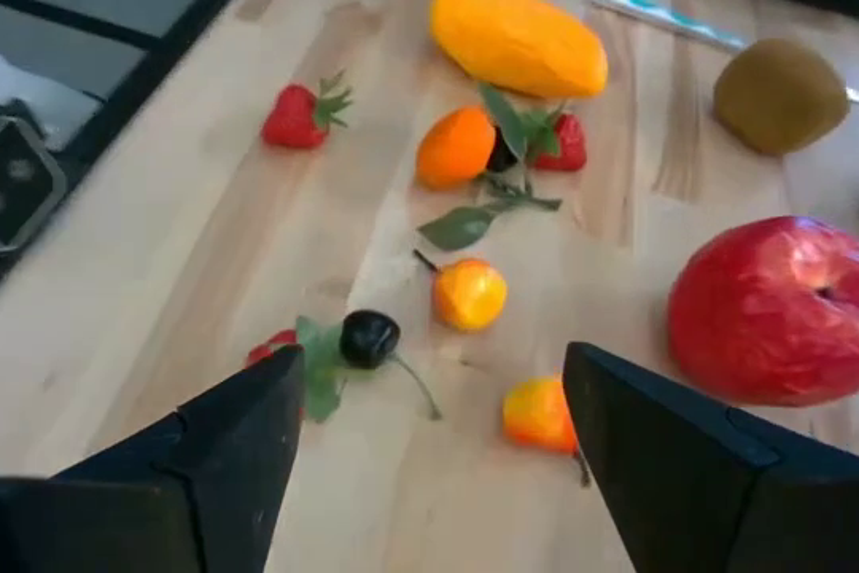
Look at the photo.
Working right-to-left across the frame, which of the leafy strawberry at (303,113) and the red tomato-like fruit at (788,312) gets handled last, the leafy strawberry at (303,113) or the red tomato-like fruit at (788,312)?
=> The leafy strawberry
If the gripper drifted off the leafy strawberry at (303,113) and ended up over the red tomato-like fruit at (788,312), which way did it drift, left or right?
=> Right
